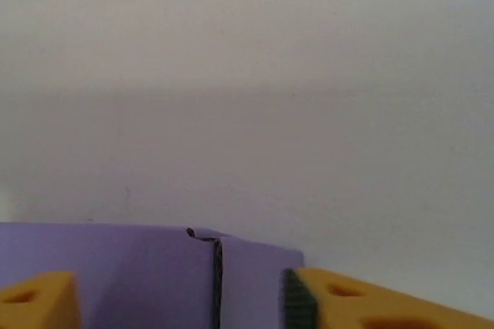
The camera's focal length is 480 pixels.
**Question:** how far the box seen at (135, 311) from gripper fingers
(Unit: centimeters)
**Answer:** The fingertips are 1.1 centimeters from the box seen at (135, 311).

